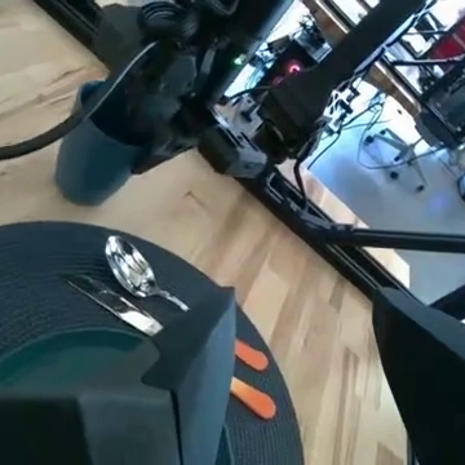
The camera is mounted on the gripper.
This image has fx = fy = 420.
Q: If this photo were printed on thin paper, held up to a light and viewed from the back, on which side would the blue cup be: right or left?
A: Right
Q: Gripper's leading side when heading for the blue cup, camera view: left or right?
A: Left
